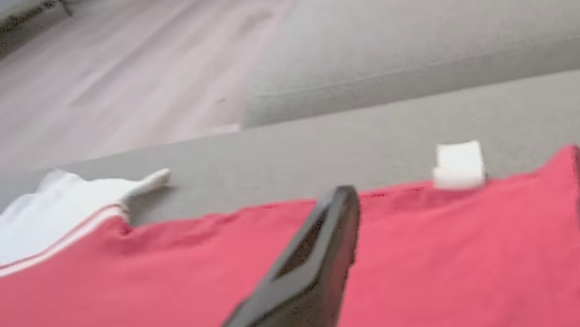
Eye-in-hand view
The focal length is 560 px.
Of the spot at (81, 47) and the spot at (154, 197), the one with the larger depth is the spot at (81, 47).
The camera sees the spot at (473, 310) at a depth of 22cm.
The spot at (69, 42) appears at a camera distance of 265cm.
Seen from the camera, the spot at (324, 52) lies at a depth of 63cm.
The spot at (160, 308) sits 30cm from the camera.
